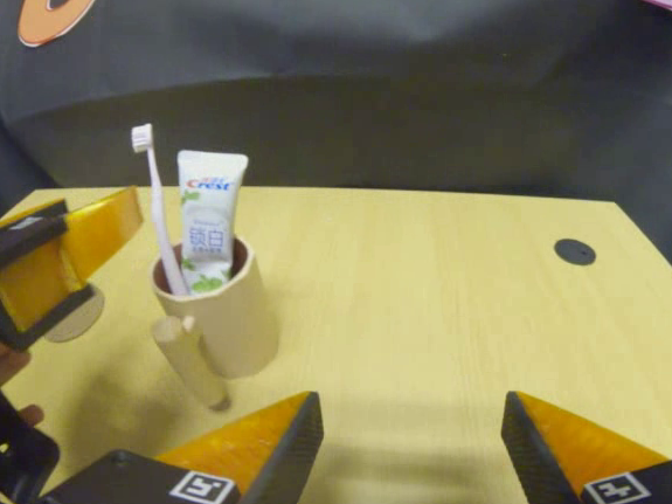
- How far is the toothbrush at (158,202) away from the cup at (234,313), in centimetres? Number only.
= 10.7
- what is distance of the spot at (545,271) to the camera
[centimetres] Number only.
= 35.8
- How much distance separates the camera from the toothbrush at (158,202), in centimetres? Number only.
= 25.2
- Check the photo: how much farther is the spot at (202,80) than the cup at (234,313), in centimetres? Number only.
= 20.0
- In terms of distance to the camera, which is greater: the spot at (397,19) or the spot at (173,262)?
= spot at (397,19)
- How far into the scene is the spot at (524,34), counting from the camera, in centimetres? Number only.
= 34.5
- How far does the spot at (173,262) sit from the spot at (158,262), in centimetres? Number only.
= 1.3
- What is the direct line distance between the spot at (397,19) and the spot at (524,34), in centimetres? Number only.
= 16.0
